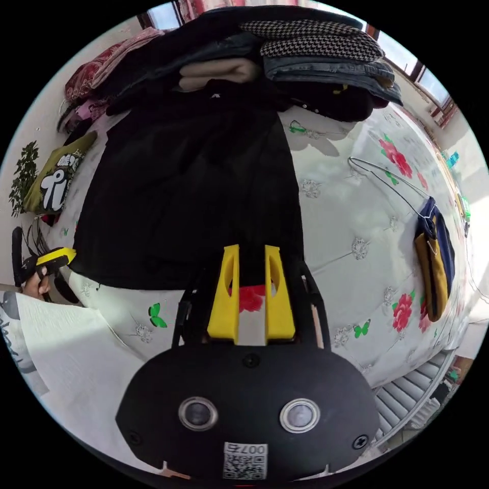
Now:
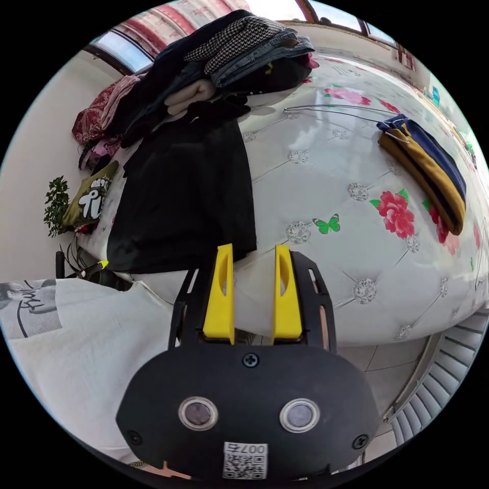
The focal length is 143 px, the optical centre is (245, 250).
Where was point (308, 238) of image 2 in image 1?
[345, 341]
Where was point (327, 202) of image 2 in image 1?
[366, 309]
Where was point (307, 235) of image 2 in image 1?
[345, 339]
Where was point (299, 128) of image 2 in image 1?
[363, 200]
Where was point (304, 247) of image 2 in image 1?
[340, 349]
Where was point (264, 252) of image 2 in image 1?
hidden
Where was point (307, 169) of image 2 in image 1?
[363, 269]
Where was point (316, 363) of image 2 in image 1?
on the gripper
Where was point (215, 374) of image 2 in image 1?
on the gripper
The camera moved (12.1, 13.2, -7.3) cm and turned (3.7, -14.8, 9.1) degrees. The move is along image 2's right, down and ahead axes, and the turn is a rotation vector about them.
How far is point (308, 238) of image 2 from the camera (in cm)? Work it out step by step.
In image 1: (345, 341)
Lens distortion: too large to triangulate
Depth ≈ 17.4 cm
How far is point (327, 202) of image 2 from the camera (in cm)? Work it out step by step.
In image 1: (366, 309)
Lens distortion: too large to triangulate
Depth ≈ 17.4 cm
